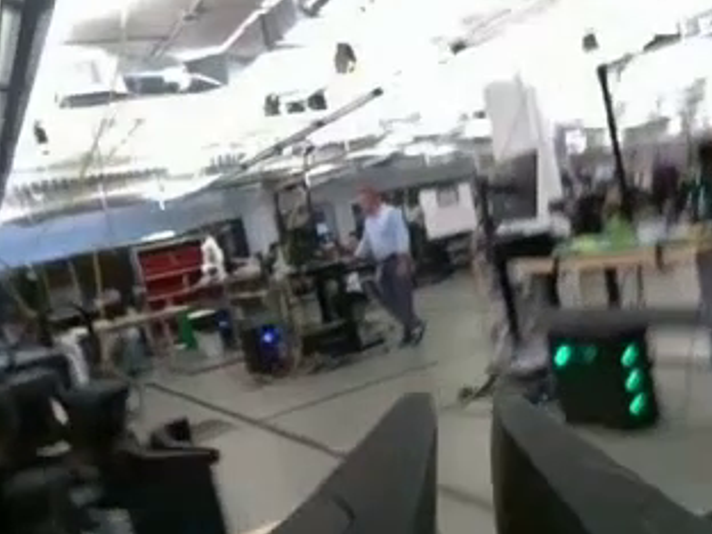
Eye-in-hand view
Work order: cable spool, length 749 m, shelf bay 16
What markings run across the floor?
Thin dark lines

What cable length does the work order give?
The work order gives a cable length of 749 m.

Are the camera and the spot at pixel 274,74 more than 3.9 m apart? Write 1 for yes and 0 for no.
1

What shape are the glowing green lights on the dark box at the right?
Round

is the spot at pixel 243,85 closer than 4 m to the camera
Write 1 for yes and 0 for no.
0

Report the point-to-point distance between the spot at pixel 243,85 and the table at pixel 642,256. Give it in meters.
3.9

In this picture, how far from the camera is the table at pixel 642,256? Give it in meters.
3.4

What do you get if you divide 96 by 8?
Dividing 96 by 8 gives 12.

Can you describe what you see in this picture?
A tilted, blurry view of a large, bright workshop or lab shows a person standing among benches and equipment, with dark gripper fingers in the foreground.

